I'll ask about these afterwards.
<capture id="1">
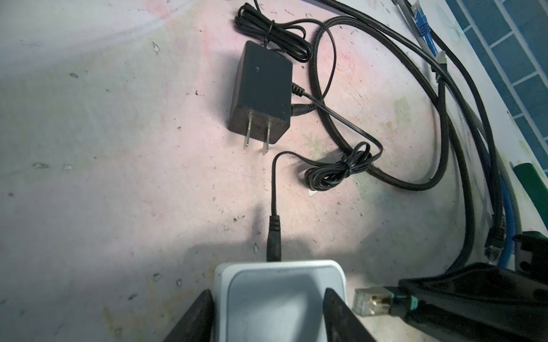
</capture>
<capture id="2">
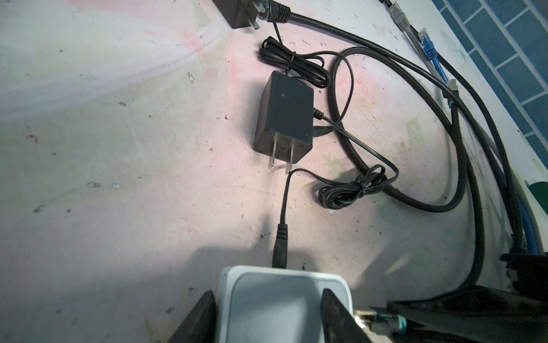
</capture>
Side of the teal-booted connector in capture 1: right.
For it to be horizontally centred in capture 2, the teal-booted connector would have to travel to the left.
